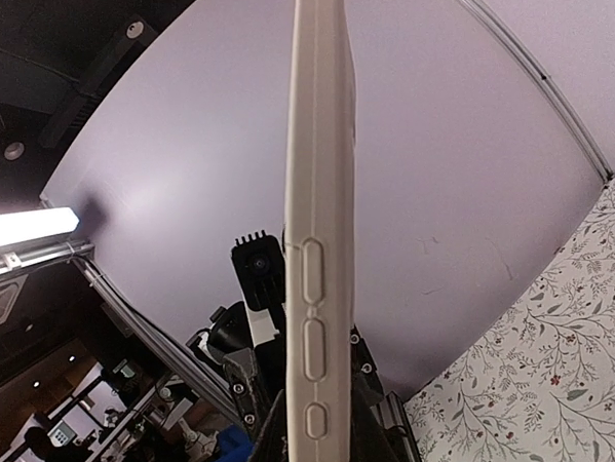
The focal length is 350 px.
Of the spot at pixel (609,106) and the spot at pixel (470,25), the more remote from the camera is the spot at pixel (470,25).
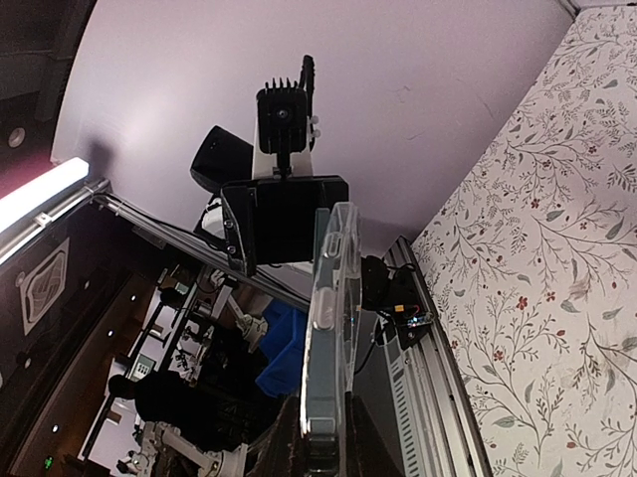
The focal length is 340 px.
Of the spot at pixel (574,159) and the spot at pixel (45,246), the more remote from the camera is the spot at pixel (45,246).
